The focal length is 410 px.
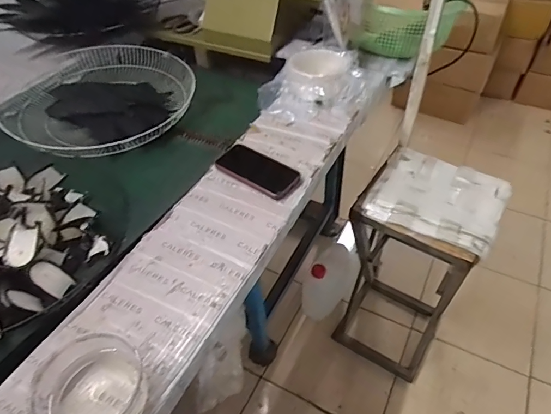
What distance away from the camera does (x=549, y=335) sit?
1357mm

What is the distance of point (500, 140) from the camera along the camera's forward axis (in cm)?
211.1

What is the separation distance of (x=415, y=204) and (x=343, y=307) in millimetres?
616

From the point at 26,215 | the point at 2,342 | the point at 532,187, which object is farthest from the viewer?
the point at 532,187

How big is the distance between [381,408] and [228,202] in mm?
907

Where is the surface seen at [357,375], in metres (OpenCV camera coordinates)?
(0.270, 0.552, 1.324)

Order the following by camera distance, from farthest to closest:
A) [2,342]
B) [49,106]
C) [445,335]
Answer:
[445,335], [49,106], [2,342]

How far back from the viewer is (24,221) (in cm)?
69.4

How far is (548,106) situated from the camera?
228.6 centimetres

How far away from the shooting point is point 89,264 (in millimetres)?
697

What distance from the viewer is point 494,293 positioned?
1.497 meters

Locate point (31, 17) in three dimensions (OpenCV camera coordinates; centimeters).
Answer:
(-70.5, -54.8, 122.4)

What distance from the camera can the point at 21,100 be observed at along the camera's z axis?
103.3cm

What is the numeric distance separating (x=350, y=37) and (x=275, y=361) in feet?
3.340

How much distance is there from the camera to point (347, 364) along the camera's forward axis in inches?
53.08

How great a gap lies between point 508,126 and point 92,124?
6.859 ft

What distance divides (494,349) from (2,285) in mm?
1406

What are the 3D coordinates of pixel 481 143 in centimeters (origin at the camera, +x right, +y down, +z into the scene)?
(106.8, -33.0, 208.0)

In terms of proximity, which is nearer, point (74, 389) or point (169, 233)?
point (74, 389)

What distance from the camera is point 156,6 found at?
4.031 ft

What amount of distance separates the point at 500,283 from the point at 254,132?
119.8 cm

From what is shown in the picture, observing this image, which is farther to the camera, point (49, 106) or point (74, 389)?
point (49, 106)

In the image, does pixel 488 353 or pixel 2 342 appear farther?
pixel 488 353
